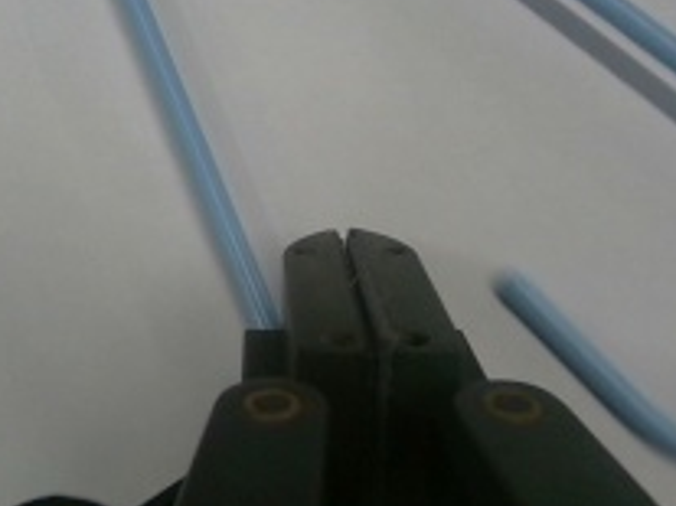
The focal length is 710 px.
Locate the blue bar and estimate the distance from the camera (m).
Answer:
(161,79), 0.129 m

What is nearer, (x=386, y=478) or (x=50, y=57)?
(x=386, y=478)

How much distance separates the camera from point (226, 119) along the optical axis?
127 millimetres

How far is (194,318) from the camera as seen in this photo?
119mm

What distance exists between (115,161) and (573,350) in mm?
84

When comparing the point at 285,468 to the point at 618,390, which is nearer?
the point at 285,468

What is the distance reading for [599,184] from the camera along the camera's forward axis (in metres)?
0.122

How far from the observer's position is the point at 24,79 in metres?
0.129

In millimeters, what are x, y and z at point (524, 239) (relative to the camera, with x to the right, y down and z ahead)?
(30, -2, 121)

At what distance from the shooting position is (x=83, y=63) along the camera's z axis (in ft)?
0.426

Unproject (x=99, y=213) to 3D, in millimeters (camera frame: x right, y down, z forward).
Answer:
(-42, -7, 123)

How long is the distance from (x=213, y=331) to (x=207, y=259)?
0.041ft

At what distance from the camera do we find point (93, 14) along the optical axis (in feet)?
0.433

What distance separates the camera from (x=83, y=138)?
0.126 metres

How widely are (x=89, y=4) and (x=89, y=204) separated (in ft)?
0.131

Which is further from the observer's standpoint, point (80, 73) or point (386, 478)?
point (80, 73)

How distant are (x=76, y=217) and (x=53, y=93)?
0.082 ft

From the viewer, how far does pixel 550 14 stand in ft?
0.425
